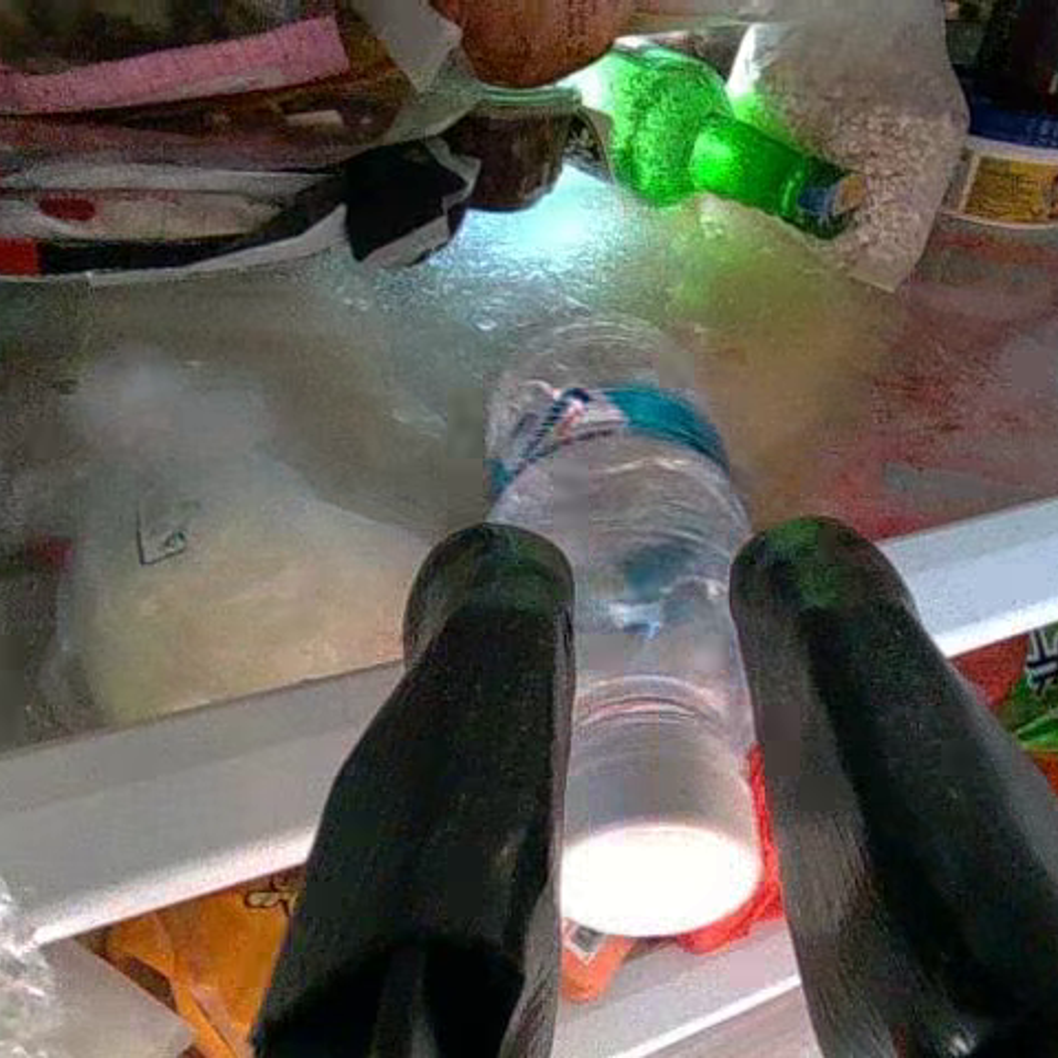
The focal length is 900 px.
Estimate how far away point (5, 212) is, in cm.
26.8
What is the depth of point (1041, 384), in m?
0.345
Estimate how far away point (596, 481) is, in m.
0.163
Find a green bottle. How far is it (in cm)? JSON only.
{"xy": [673, 137], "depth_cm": 38.1}
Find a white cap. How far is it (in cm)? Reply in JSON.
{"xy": [660, 810], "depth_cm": 11.0}
